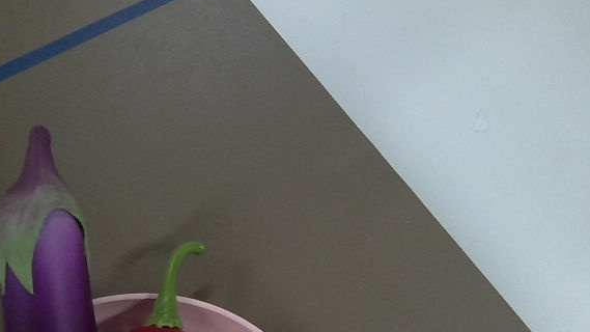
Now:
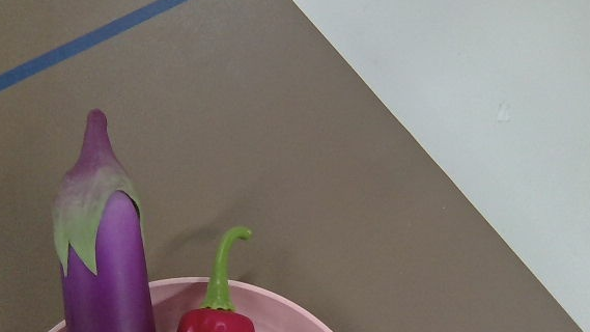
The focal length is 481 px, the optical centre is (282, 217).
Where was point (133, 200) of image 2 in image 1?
[75, 217]
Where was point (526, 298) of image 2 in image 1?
[487, 313]
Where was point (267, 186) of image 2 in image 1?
[226, 198]
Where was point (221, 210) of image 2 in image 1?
[179, 223]
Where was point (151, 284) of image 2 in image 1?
[98, 301]
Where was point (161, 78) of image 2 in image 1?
[122, 89]
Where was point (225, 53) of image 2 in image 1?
[188, 63]
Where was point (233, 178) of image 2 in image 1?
[192, 191]
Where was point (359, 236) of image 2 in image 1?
[319, 249]
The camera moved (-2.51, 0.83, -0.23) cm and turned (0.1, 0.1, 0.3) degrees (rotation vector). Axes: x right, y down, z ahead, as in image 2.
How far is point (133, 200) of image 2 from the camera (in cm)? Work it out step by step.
Same point in image 1: (75, 217)
Lens distortion: small
With the camera's turn undone = (75, 217) rotated by (-0.1, -0.1, -0.3) degrees = (74, 219)
Shift in x = 74 - 133 = -59 px
Pixels from centre = 74 - 282 = -208 px
Depth = (focal length * move right - pixels from centre * move ahead) / shift = (481 * (-2.51) - (-208) * (-0.23)) / (-59) = (-1207.31 - 47.84) / (-59) = -1255.15 / (-59) = 21.3 cm
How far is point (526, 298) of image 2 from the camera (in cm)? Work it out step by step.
Same point in image 1: (487, 313)
Lens distortion: small
With the camera's turn undone = (487, 313) rotated by (-0.1, -0.1, -0.3) degrees = (487, 313)
Shift in x = 487 - 526 = -39 px
Pixels from centre = 487 - 282 = 205 px
Depth = (focal length * move right - pixels from centre * move ahead) / shift = (481 * (-2.51) - 205 * (-0.23)) / (-39) = (-1207.31 - (-47.15)) / (-39) = -1160.16 / (-39) = 29.7 cm
